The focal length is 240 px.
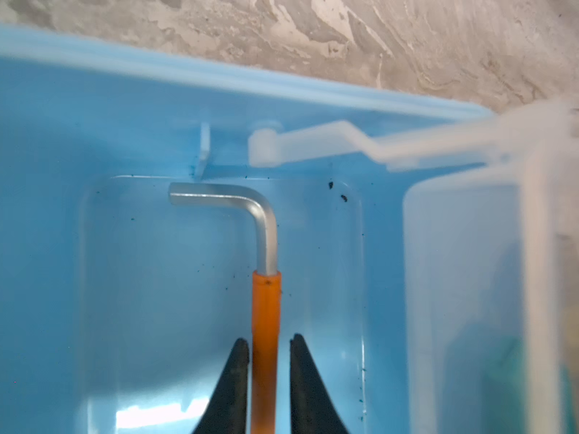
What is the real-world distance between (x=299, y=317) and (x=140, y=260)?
8.1cm

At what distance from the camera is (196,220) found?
0.106 m

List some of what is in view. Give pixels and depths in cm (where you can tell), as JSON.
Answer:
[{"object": "clear tray", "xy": [460, 263]}, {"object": "box floor", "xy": [159, 281], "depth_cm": 10.0}, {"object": "orange-handled hex key", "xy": [265, 300], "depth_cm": 8.6}]

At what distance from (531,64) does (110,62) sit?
0.965 feet

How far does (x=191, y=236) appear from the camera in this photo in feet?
0.346

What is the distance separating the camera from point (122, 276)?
0.094 meters

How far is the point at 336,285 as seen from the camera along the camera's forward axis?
0.138 metres

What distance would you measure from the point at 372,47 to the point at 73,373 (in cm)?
21.5

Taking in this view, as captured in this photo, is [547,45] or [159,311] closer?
[159,311]

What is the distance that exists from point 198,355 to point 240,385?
48 millimetres

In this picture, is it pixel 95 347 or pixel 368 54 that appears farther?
pixel 368 54

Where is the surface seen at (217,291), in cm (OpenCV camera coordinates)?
(-3.4, 3.2, 11.1)

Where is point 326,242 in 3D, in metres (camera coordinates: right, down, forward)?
(0.019, 0.013, 0.136)

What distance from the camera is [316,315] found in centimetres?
13.3

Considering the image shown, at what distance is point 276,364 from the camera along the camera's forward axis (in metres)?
0.089

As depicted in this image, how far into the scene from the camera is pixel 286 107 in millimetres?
54

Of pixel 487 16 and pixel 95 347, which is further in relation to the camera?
pixel 487 16

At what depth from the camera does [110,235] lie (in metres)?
0.092
